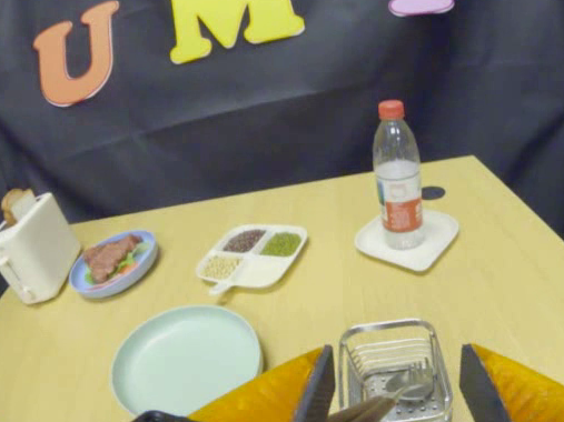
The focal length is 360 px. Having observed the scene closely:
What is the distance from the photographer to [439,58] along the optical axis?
30.53 inches

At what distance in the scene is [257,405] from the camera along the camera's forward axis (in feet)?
0.32

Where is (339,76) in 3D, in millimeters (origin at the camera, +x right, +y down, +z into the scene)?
(125, -385, 830)

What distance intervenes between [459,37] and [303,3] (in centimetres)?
42.0

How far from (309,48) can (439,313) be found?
754 millimetres

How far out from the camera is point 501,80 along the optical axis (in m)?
0.75

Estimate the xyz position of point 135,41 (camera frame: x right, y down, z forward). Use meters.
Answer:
(-0.446, -0.490, 0.803)

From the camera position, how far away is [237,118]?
901 millimetres

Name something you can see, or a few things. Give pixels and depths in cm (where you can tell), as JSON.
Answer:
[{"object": "water bottle", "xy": [397, 177]}, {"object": "wooden table", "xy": [530, 288], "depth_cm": 34.8}, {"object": "cream toaster", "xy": [31, 245]}, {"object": "wire cutlery holder", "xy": [396, 383]}, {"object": "pale green plate", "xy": [185, 360], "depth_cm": 39.9}, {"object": "white coaster", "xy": [416, 257], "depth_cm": 47.1}]

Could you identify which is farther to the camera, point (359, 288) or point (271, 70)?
point (271, 70)

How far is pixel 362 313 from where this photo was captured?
409 mm

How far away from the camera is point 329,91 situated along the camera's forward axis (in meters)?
0.85

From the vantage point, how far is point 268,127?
906 millimetres

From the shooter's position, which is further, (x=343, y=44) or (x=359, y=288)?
(x=343, y=44)

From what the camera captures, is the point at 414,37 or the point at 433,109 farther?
the point at 433,109

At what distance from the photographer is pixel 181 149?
94.1 centimetres

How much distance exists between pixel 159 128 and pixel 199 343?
27.42 inches

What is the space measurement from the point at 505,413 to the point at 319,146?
0.89 m
